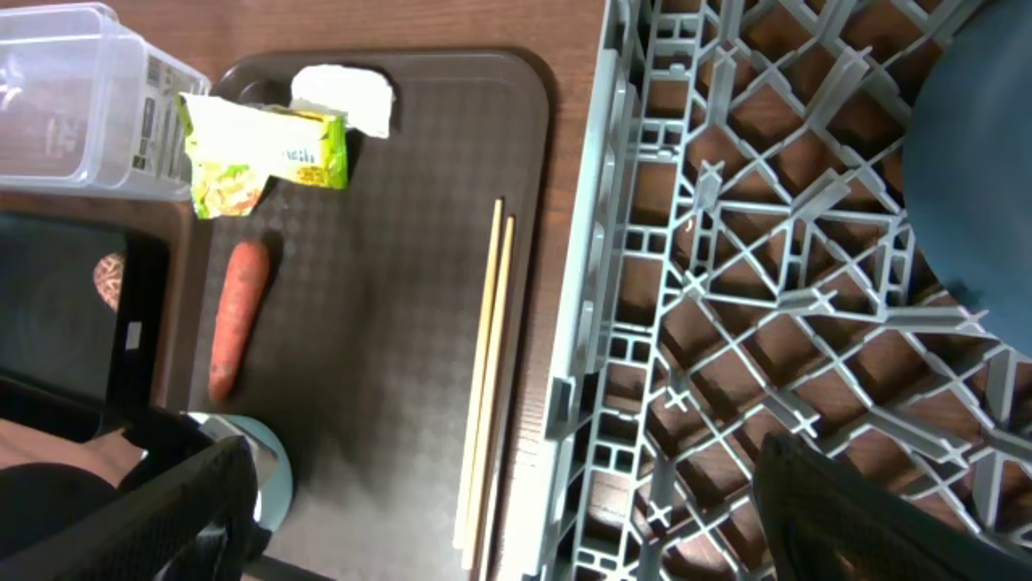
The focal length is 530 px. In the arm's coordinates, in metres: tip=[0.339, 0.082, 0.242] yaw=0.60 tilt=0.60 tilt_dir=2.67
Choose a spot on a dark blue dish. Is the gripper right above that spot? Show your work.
Dark blue dish: pixel (976, 162)
Spot straight below the gripper: (633, 377)
Offset right in the picture: about 0.145 m
Offset up in the picture: about 0.097 m
Picture right, in the arm's axes = (cos(yaw), sin(yaw)) = (cos(0.60), sin(0.60)) = (0.825, 0.565)
Picture up, in the arm's axes = (-sin(yaw), cos(yaw)) = (-0.565, 0.825)
Move = offset right * picture right + offset up * picture up = 0.145 * (0.825, 0.565) + 0.097 * (-0.565, 0.825) = (0.065, 0.162) m
Target = tip + move = (0.339, 0.082) + (0.065, 0.162) = (0.404, 0.244) m
Distance to move = sqrt(0.065^2 + 0.162^2) = 0.175 m
Lined up (within 0.02 m)? 0.175 >= 0.02, so no
